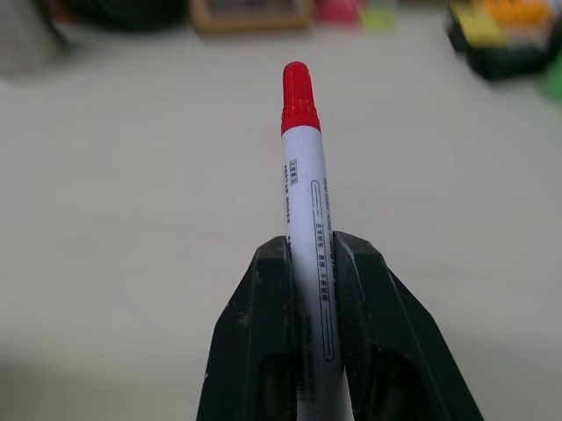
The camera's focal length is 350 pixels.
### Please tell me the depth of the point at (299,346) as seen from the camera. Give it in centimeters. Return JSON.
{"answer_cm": 7.6}

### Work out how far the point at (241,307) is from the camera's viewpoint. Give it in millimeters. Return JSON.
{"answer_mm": 67}

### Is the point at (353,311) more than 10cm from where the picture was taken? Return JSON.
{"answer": false}

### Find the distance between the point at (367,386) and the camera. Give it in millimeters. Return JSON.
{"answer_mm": 62}

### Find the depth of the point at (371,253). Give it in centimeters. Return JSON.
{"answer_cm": 7.8}

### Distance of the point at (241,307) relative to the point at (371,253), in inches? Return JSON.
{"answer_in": 1.2}

